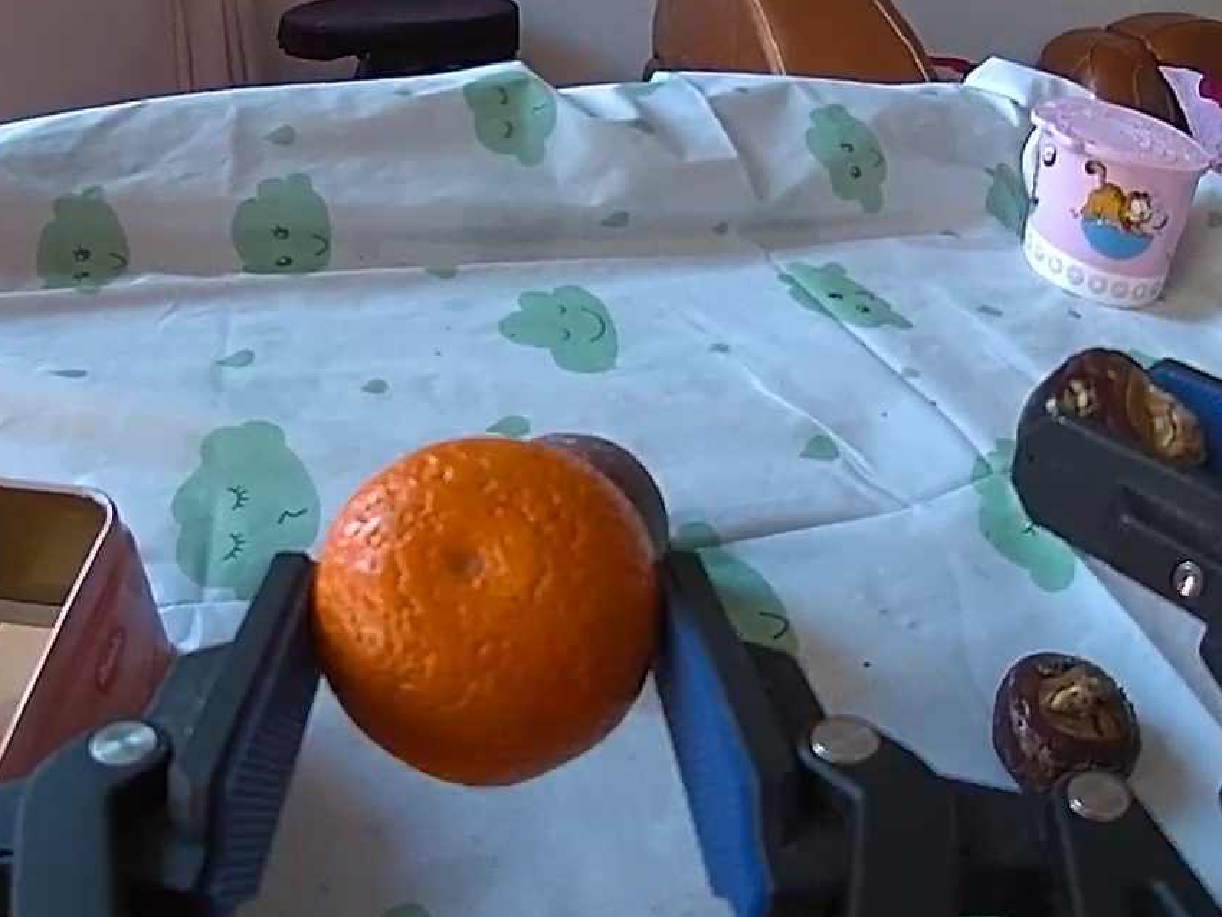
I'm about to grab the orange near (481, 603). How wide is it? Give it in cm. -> Approximately 4.3 centimeters.
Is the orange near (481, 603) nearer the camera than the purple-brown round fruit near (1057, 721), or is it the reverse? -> The orange is closer.
